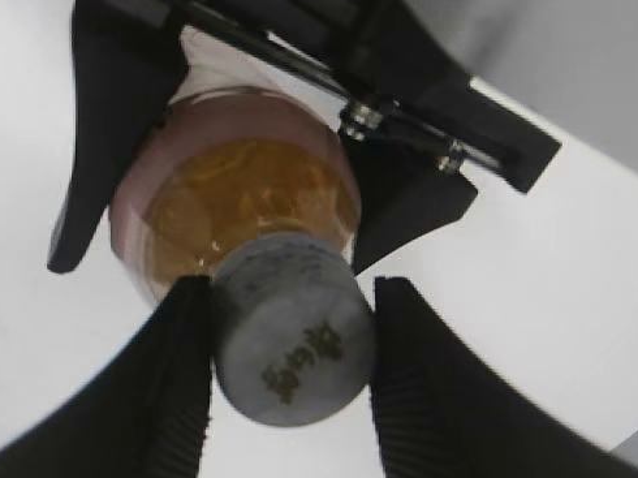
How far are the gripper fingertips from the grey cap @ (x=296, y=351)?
0.7 in.
